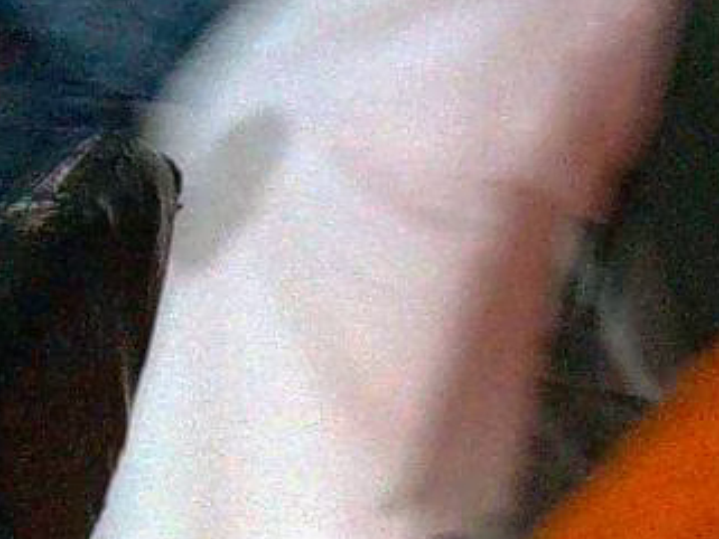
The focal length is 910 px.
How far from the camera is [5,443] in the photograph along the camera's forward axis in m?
0.065

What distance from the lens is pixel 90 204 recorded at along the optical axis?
0.079 m

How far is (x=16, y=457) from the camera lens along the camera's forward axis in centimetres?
6.7

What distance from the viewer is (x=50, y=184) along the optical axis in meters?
0.085

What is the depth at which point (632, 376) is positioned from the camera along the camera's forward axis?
105.2cm

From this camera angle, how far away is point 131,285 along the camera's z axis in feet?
0.291

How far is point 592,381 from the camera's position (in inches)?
41.05

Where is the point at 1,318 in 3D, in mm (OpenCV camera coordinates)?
(-25, 3, 66)

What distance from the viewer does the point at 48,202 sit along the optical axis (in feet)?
0.263

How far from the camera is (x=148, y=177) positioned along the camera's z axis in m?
0.094

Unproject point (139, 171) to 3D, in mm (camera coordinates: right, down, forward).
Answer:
(-22, -10, 92)
